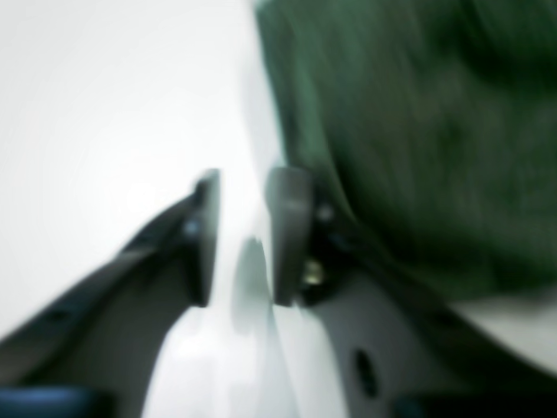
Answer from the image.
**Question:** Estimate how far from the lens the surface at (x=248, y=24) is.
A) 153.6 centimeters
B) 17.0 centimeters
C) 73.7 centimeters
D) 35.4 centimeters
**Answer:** B

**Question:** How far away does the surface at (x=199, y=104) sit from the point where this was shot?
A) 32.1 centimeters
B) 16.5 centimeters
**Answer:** B

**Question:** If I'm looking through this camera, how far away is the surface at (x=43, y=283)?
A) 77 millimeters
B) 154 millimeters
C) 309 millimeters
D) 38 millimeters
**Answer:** B

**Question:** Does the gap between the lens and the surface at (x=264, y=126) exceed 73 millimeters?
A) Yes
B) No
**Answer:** A

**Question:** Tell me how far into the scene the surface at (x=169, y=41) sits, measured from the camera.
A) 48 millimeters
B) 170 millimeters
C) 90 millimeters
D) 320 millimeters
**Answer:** B

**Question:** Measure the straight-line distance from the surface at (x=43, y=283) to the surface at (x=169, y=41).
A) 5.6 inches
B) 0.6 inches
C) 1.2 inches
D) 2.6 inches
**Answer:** A

